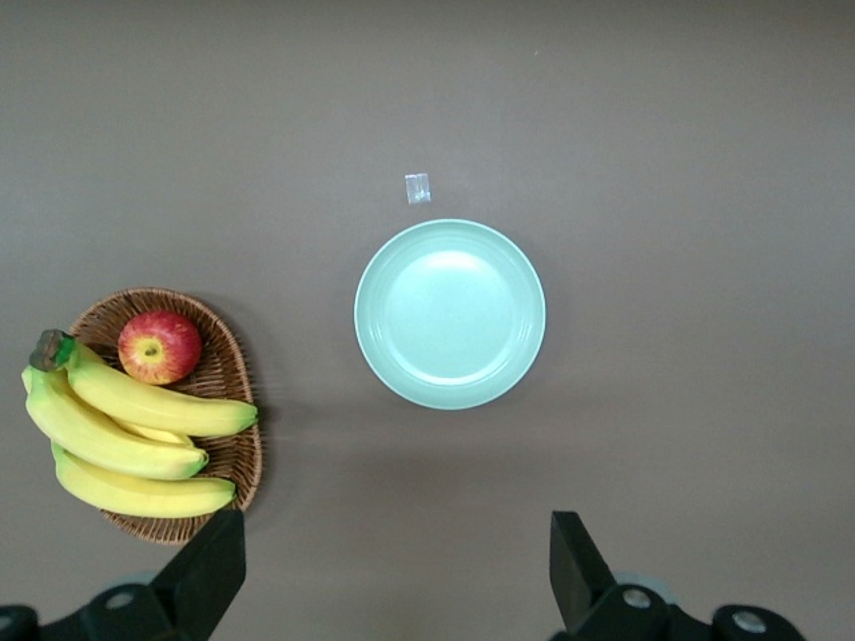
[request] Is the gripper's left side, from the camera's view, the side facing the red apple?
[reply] Yes.
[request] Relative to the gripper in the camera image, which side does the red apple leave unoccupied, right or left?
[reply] Right.
